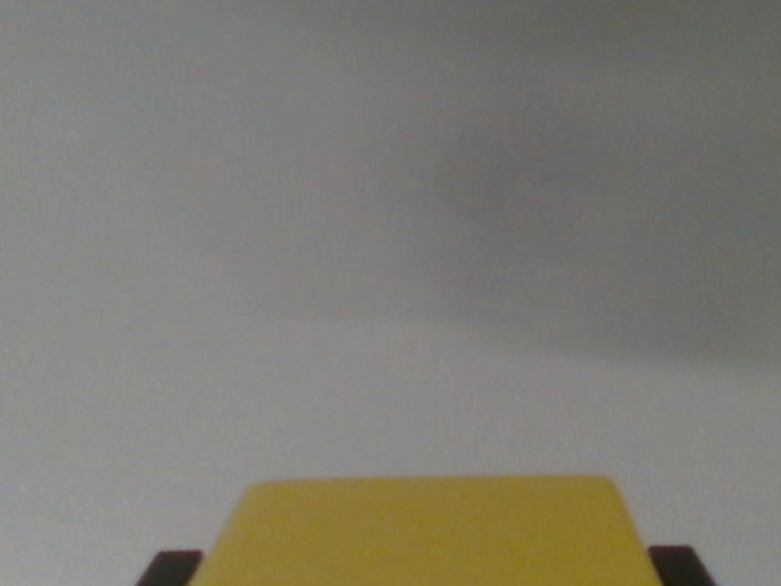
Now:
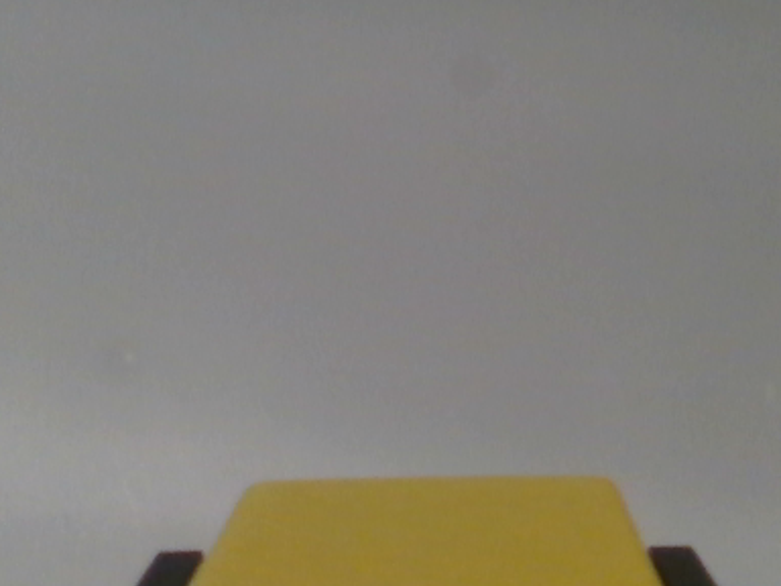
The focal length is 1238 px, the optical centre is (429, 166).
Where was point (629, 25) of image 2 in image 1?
out of view
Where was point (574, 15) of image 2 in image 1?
[672, 39]
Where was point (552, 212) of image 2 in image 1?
[623, 431]
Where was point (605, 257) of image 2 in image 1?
[729, 521]
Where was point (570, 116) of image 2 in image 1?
[662, 242]
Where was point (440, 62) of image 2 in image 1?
[402, 130]
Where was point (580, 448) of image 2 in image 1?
out of view
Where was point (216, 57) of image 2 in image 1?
out of view
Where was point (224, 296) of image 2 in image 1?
out of view
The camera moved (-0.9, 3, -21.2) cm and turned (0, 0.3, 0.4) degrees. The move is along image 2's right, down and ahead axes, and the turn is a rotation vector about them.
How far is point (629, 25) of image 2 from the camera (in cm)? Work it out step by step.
Match in image 1: out of view, so can't triangulate
Depth ≈ 42.3 cm
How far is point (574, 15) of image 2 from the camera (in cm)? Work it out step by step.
Match in image 1: (672, 39)
Lens distortion: small
With the camera's turn undone = (672, 39) rotated by (0, -0.3, -0.4) degrees = (664, 37)
Disparity in x = 664 − 574 = 90 px
Pixels from centre = 664 − 429 = 235 px
Depth = (focal length × move right − pixels from centre × move ahead) ÷ disparity = (1238 × (-0.9) − 235 × (-21.2)) ÷ 90 = (-1114.2 − (-4982)) ÷ 90 = 3867.8 ÷ 90 = 43.0 cm
